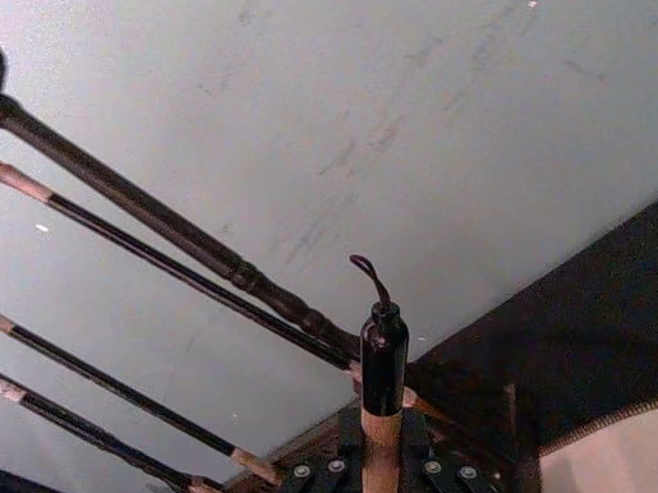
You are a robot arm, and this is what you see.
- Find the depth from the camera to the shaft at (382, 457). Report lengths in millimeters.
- 145 millimeters
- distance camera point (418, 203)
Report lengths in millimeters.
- 379 millimeters
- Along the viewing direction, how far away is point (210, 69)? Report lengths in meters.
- 0.352 meters
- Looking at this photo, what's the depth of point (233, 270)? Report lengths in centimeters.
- 23.5 centimeters
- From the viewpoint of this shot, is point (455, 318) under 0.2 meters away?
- no
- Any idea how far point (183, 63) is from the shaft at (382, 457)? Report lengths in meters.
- 0.303 meters
